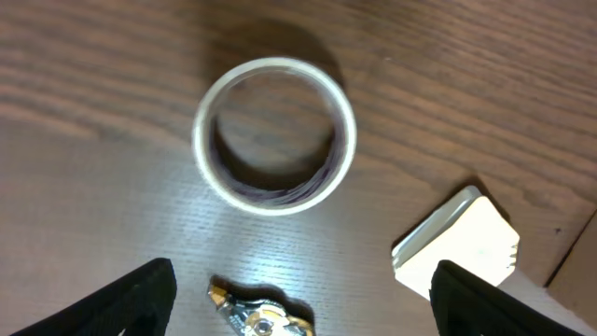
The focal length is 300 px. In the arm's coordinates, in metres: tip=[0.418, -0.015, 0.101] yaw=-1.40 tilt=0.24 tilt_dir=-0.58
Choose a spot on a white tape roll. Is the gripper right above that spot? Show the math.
White tape roll: pixel (257, 201)
Spot straight below the gripper: (271, 173)
Gap right in the picture ≈ -0.009 m
Gap up in the picture ≈ -0.012 m
Picture right, in the arm's axes = (cos(yaw), sin(yaw)) = (cos(-1.40), sin(-1.40)) = (0.170, -0.985)
Picture up, in the arm's axes = (-sin(yaw), cos(yaw)) = (0.985, 0.170)
Move = gap right × picture right + gap up × picture up = -0.009 × (0.170, -0.985) + (-0.012) × (0.985, 0.170) = (-0.013, 0.007) m
New position = tip + move = (0.418, -0.015) + (-0.013, 0.007) = (0.405, -0.008) m
Length of the move = √((-0.013)² + 0.007²) = 0.015 m
Lined up (within 0.02 m)? 0.015 < 0.02, so yes
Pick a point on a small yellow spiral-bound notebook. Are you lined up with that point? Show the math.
Small yellow spiral-bound notebook: pixel (465, 234)
Spot straight below the gripper: (271, 173)
Gap right in the picture ≈ 0.135 m
Gap up in the picture ≈ -0.045 m
Picture right, in the arm's axes = (cos(yaw), sin(yaw)) = (cos(-1.40), sin(-1.40)) = (0.170, -0.985)
Picture up, in the arm's axes = (-sin(yaw), cos(yaw)) = (0.985, 0.170)
Move = gap right × picture right + gap up × picture up = 0.135 × (0.170, -0.985) + (-0.045) × (0.985, 0.170) = (-0.021, -0.141) m
New position = tip + move = (0.418, -0.015) + (-0.021, -0.141) = (0.397, -0.156) m
Length of the move = √((-0.021)² + (-0.141)²) = 0.143 m
Lined up (within 0.02 m)? 0.143 ≥ 0.02, so no
